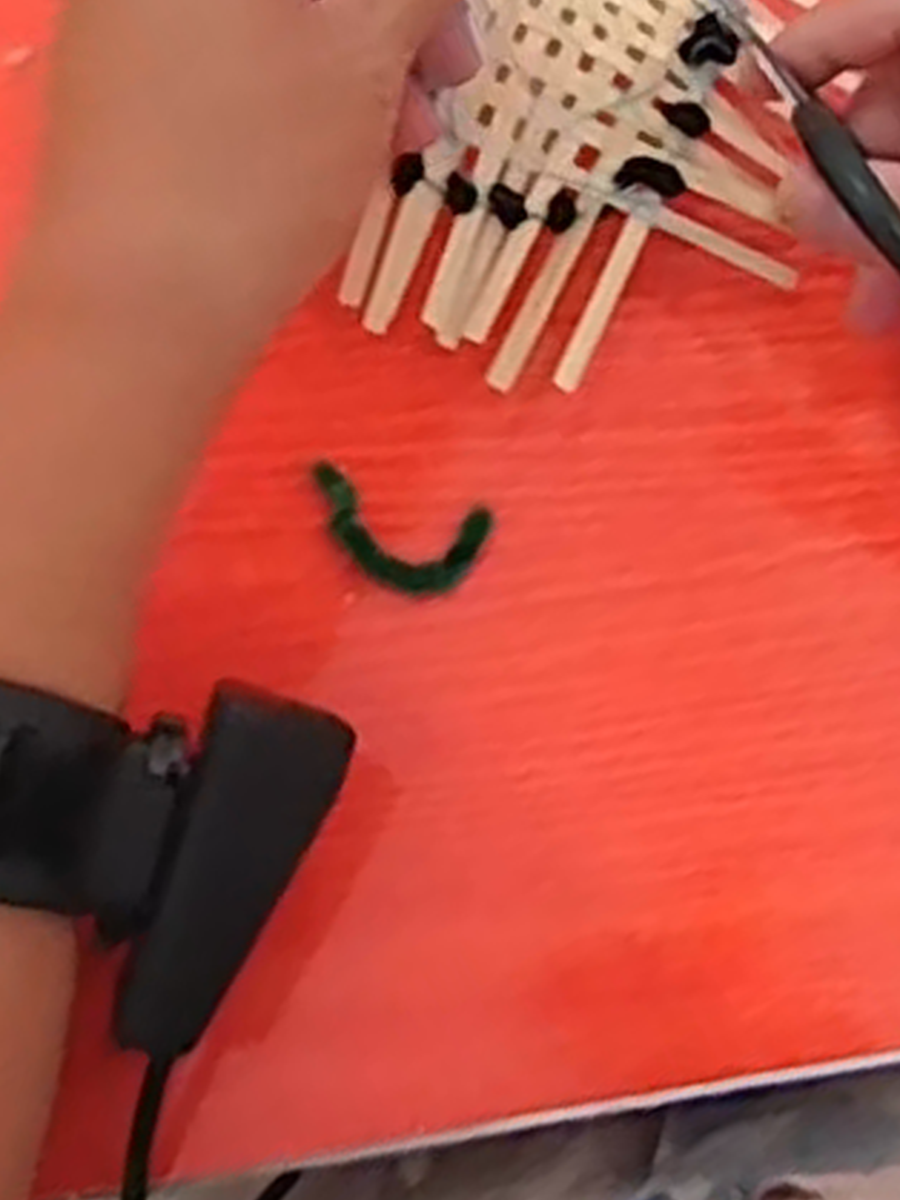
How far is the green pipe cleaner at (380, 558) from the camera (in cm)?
38.0
